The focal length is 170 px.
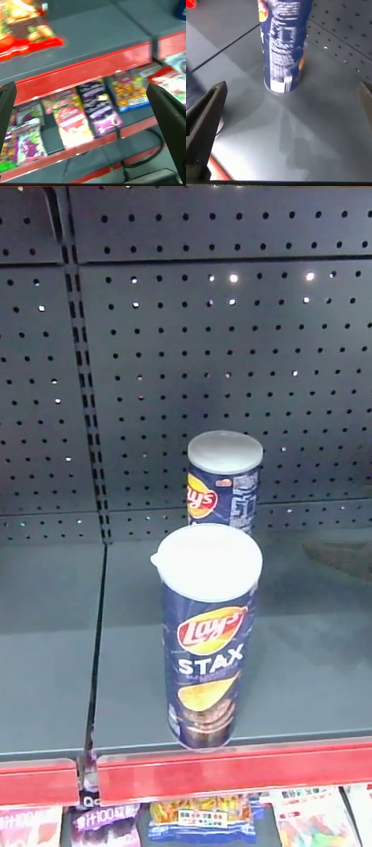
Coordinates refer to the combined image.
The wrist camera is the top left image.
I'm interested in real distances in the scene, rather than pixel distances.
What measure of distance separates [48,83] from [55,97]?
424mm

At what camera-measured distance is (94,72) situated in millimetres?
310

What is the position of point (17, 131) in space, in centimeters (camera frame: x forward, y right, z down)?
(61.2, -28.4, 14.7)

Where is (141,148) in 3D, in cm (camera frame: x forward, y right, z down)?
(102.2, 27.3, 31.7)

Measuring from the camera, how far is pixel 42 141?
0.621 metres

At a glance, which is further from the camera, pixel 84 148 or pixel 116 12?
pixel 84 148

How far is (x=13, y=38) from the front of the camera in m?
0.276

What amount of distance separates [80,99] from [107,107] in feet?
0.376

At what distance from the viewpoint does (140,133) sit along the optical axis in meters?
1.069

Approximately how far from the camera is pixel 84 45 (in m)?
0.317

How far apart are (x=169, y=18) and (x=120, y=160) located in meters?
0.805

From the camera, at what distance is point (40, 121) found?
65.1 cm

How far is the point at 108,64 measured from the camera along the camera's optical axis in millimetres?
313

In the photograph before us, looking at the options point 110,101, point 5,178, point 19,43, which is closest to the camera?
point 19,43

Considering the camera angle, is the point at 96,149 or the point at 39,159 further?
the point at 96,149

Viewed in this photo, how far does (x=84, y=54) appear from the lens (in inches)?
11.85

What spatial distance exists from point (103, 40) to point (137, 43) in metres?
0.061

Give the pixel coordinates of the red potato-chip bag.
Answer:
(3, 28)
